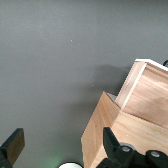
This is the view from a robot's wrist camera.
Figure out whether the drawer at 155,101 lies left or right of the hand. Answer: Right.
In the direction the gripper is pointing, how far off is the drawer at 155,101? Answer: 31.4 cm.
